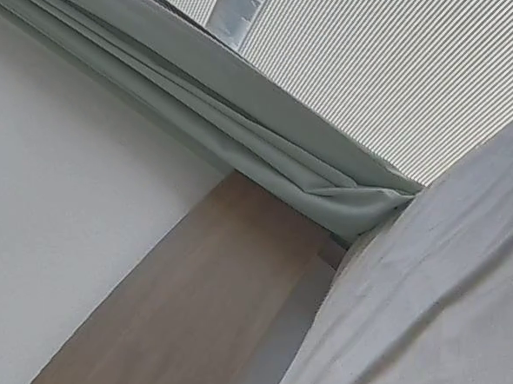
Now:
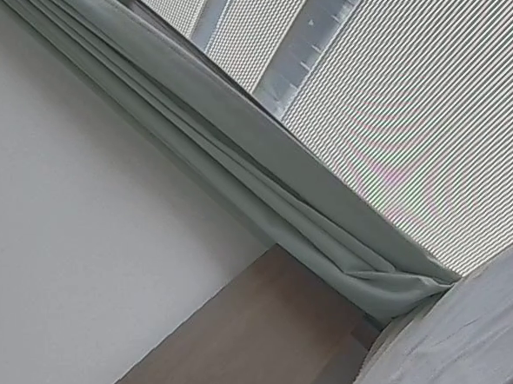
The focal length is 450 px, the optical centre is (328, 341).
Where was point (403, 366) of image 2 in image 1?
[370, 277]
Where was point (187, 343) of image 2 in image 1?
[150, 277]
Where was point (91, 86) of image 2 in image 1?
[29, 31]
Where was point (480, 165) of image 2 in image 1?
[435, 70]
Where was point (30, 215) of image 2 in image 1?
out of view
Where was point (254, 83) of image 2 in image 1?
[205, 17]
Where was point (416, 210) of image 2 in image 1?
[373, 122]
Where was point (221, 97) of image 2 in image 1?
[168, 28]
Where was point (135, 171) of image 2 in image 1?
[82, 111]
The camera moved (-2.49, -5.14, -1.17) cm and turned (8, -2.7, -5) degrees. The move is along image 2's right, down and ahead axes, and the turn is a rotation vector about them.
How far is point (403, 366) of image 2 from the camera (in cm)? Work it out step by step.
In image 1: (370, 277)
Lens distortion: small
With the camera's turn undone = (370, 277) rotated by (-8, 2.7, 5) degrees = (394, 345)
Disparity in y = 345 - 366 = -21 px
Pixels from centre = 345 - 341 = 4 px
Depth = (focal length * move down - pixels from centre * move ahead) / disparity = (450 * (-5.14) - 4 * (-1.17)) / (-21) = (-2313 - (-4.68)) / (-21) = -2308.32 / (-21) = 109.9 cm
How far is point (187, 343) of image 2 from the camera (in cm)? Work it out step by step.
In image 1: (150, 277)
Lens distortion: too large to triangulate
Depth by eye ≈ 119.9 cm
